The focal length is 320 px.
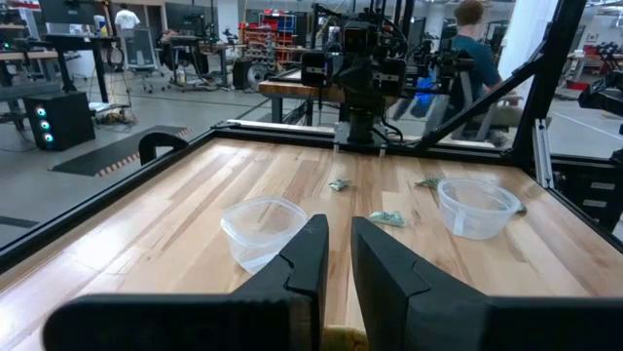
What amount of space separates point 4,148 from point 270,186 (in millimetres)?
3820

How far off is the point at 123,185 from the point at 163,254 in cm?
20.3

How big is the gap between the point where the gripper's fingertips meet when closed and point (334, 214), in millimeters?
380

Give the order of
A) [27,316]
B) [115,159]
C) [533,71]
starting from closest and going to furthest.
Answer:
1. [27,316]
2. [533,71]
3. [115,159]

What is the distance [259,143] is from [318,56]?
285 millimetres

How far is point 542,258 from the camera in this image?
405mm

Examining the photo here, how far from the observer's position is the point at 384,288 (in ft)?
0.23

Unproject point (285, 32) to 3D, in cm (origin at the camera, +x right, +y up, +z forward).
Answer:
(-39.7, 204.7, 441.7)

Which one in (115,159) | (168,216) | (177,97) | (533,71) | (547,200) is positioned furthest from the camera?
(177,97)

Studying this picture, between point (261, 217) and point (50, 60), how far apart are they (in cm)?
415.6

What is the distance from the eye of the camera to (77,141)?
10.440ft

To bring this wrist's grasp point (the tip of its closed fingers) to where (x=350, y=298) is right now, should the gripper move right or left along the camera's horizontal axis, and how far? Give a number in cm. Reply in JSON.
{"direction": "right", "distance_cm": 2.9}

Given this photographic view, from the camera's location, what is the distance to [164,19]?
463.6 centimetres

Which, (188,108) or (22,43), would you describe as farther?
(188,108)

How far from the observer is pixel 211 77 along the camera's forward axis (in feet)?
16.90

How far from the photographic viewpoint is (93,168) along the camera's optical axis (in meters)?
2.71

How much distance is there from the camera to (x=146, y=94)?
16.268ft

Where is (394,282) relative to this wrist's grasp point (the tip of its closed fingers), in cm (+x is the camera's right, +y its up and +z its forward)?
(0.7, -0.2, -4.5)

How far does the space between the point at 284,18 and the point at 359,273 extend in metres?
4.82

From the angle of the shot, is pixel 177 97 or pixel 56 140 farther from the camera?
pixel 177 97

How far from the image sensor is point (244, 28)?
14.724 ft

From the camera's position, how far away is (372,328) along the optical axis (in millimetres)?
81

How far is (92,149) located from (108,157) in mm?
326

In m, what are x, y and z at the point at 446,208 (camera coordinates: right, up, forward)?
(0.188, -0.042, 0.445)

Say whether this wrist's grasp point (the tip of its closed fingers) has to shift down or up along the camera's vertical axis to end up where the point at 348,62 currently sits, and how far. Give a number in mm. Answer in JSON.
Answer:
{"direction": "up", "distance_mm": 223}

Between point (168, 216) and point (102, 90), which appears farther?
point (102, 90)

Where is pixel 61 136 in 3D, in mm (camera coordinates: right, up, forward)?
(-2449, 412, 3027)
